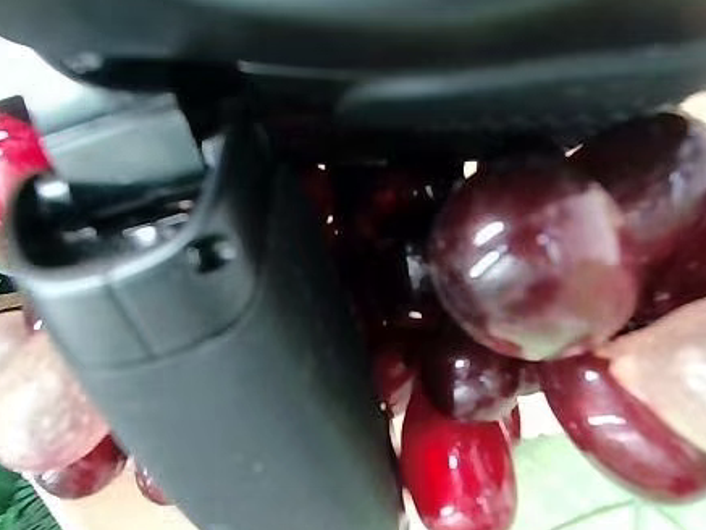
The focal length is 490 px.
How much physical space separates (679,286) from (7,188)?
116 millimetres

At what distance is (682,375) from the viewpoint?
2.39 inches

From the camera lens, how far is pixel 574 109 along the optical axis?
62mm

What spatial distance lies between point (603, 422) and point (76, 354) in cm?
7.3

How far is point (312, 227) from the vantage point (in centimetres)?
6.9

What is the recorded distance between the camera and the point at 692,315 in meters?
0.065

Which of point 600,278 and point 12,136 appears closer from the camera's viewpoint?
point 600,278

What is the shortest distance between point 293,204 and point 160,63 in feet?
0.068

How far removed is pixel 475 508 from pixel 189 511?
4.8 centimetres

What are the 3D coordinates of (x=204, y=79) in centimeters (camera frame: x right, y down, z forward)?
(-1.6, -1.9, 5.4)

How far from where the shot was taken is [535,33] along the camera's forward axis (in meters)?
0.047

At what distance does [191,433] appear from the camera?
0.196ft

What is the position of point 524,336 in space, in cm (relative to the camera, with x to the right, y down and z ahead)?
(2.3, 0.9, 6.3)

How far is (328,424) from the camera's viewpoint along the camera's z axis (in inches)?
2.57

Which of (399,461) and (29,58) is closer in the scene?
(29,58)

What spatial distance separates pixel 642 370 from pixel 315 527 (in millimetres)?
54

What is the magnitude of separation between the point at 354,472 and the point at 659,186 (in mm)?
62

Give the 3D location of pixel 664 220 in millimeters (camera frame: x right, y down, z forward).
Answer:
(45, -6, 70)

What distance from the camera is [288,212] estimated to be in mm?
62

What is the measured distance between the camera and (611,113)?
0.065 meters

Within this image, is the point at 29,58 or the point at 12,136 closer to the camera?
the point at 29,58
